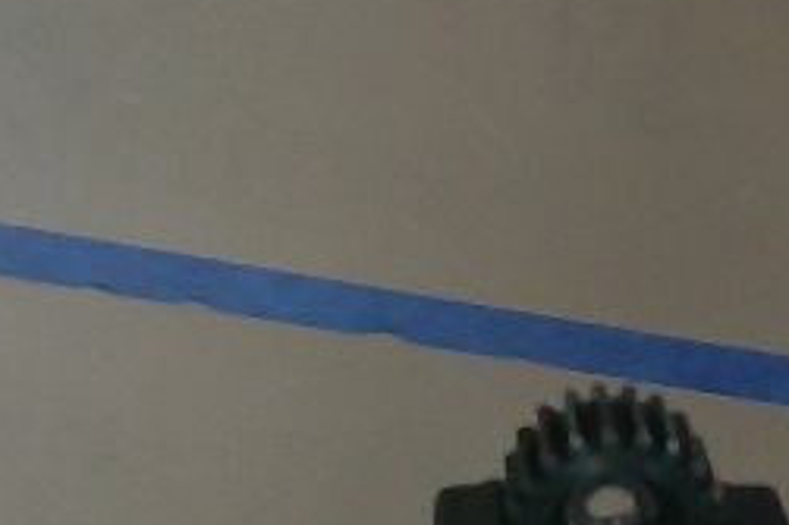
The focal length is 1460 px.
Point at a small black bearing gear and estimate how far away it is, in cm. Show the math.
Location: (614, 507)
Edge pixels: (507, 523), (718, 488)
Span in the image = sqrt((718 - 507)**2 + (523 - 488)**2) = 214 px
Real span ~ 2.2 cm
Distance = focal length * real span / span in the image = 1460 * 2.2 / 214 = 15.0 cm
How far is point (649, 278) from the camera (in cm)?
27.4
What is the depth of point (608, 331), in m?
0.276
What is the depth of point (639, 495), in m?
0.148
